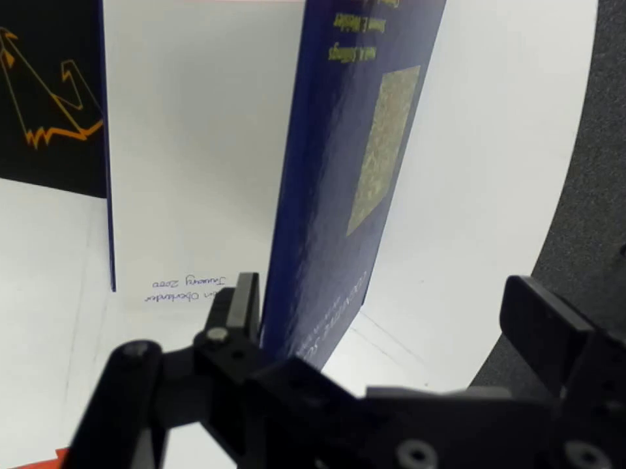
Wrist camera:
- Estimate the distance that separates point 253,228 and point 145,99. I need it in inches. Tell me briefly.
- About 4.0 inches, straight-line.
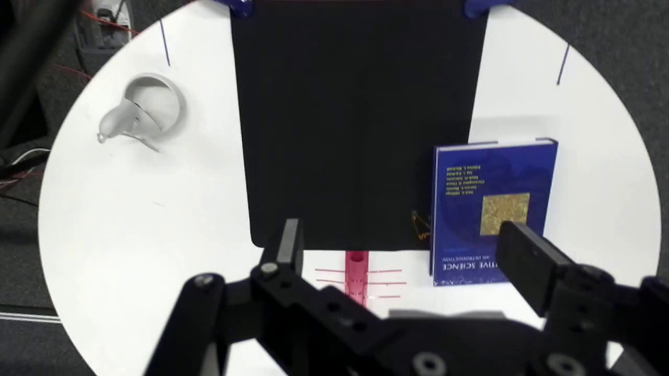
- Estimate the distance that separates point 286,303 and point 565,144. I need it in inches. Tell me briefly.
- About 24.8 inches, straight-line.
